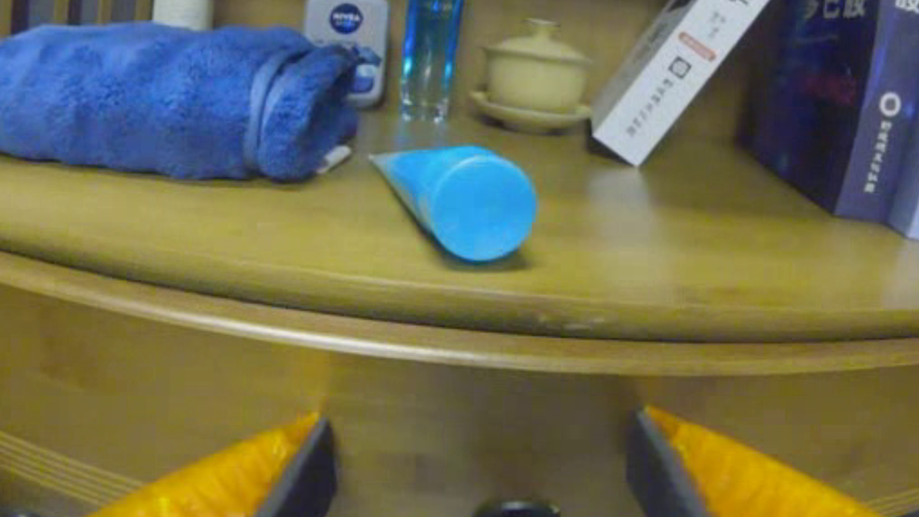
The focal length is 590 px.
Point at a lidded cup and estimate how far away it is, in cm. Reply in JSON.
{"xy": [534, 71], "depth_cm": 36.9}
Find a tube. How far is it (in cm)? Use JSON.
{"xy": [454, 194], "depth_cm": 15.4}
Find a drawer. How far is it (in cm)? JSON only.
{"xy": [113, 380], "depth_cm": 13.2}
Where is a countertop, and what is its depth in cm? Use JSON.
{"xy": [690, 252], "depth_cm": 20.0}
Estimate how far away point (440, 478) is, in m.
0.143
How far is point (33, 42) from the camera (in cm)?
19.1
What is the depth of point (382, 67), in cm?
41.3
